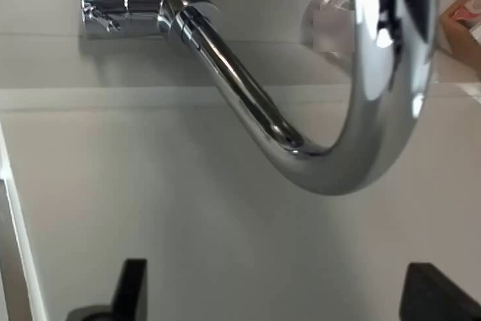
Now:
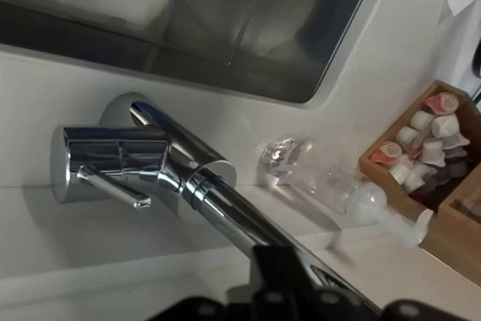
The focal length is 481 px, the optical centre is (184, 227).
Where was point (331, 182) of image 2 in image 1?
hidden
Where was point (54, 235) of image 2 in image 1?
[90, 67]
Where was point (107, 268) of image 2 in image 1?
[124, 91]
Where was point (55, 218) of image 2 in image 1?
[96, 57]
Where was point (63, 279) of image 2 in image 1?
[89, 95]
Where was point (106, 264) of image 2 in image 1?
[122, 88]
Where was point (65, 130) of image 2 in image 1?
out of view
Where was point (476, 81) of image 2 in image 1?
out of view
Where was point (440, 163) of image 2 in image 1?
out of view
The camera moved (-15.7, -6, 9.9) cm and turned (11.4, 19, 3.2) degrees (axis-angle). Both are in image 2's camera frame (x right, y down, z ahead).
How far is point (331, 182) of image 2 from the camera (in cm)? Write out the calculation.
Match in image 1: hidden, so can't triangulate
Depth ≈ 50.9 cm
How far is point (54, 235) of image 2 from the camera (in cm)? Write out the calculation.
Match in image 1: (90, 67)
Lens distortion: small
Without the rotation = (90, 67) rotated by (-11.4, -19, -3.2) degrees = (-93, 165)
Parallax in x = -93 - 54 = -147 px
Pixels from centre = -93 - 184 = -277 px
Depth = (focal length · move right - pixels from centre · move ahead) / parallax = (481 · (-15.7) - (-277) · 9.9) / (-147) = (-7551.7 - (-2742.3)) / (-147) = -4809.4 / (-147) = 32.7 cm
